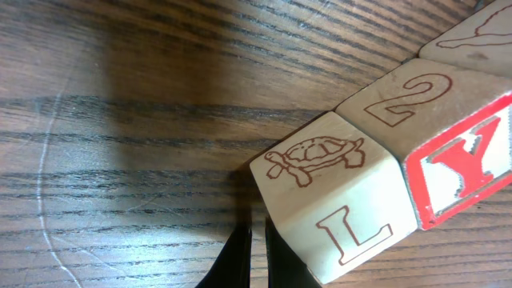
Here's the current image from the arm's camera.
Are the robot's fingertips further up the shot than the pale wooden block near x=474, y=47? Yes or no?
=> no
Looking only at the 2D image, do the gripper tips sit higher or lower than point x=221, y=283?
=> higher
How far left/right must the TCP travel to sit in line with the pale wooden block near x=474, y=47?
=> right: 6.0 cm
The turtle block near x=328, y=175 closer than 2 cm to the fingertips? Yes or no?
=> no
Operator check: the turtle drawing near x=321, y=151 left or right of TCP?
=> right
